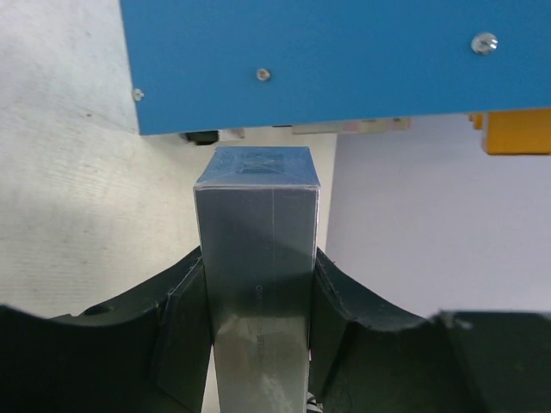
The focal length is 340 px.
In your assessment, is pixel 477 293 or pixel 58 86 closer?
pixel 58 86

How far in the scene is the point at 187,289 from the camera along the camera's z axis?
9.0 cm

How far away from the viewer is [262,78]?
23.7 cm

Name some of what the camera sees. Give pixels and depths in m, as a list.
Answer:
- box [256, 258]: 0.108 m

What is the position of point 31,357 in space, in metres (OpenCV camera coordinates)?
(-0.026, 0.016, 0.036)

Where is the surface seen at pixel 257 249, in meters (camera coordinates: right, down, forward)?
(-0.005, 0.012, 0.107)

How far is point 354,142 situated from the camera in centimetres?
84.9

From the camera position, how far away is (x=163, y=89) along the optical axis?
0.285m

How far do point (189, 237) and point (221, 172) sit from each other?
0.940 ft

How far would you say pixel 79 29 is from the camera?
10.09 inches

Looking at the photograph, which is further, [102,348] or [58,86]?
[58,86]

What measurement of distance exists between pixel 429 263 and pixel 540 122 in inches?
23.72

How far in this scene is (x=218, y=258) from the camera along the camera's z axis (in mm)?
109

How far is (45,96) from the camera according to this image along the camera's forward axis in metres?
0.237

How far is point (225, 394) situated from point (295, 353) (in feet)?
0.122

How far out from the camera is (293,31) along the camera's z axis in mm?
222

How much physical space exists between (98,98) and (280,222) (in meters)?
0.244

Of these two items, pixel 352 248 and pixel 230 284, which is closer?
pixel 230 284
